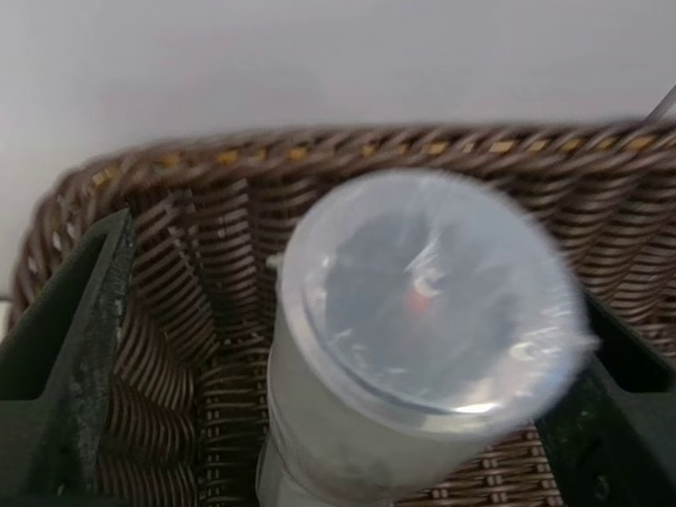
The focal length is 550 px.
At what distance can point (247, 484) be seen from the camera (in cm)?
20.5

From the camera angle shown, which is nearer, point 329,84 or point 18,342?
point 18,342

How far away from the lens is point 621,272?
22.5 centimetres

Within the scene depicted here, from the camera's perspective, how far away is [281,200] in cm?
16.9

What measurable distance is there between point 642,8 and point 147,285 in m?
0.162

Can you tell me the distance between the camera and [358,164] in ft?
0.535

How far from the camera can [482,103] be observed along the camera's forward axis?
17.2 centimetres

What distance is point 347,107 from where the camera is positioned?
6.58 inches

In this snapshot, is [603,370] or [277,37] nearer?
[603,370]

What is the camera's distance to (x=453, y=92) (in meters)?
0.167

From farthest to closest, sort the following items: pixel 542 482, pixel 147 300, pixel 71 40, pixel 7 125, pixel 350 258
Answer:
1. pixel 542 482
2. pixel 147 300
3. pixel 7 125
4. pixel 71 40
5. pixel 350 258

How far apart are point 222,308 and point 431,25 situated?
127 millimetres

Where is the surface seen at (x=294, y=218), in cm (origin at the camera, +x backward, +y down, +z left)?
(-17.6, -1.1, 1.4)

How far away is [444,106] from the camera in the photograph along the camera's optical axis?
0.563 feet

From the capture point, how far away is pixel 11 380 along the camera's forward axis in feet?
0.243

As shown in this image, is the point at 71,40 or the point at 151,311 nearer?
the point at 71,40

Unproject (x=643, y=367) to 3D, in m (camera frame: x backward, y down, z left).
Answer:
(-0.088, 0.017, -0.045)

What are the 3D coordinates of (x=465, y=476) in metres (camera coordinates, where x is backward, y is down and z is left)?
(-0.216, 0.084, -0.047)

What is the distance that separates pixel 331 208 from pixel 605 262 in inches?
6.84

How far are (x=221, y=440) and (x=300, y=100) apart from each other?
13.3 centimetres

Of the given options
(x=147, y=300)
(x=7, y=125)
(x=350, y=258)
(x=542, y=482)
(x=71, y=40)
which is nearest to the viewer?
(x=350, y=258)

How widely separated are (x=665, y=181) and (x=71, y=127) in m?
0.184
